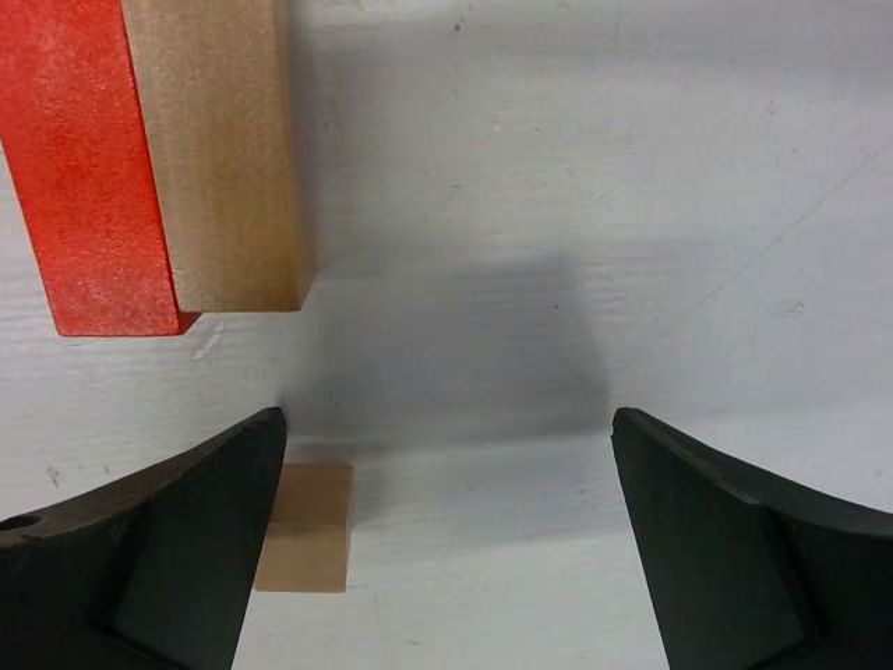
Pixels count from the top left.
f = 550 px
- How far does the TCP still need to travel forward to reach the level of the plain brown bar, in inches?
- 0.3 in
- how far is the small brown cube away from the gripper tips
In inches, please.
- 1.9 in
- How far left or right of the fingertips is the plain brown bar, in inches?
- left 1.7 in
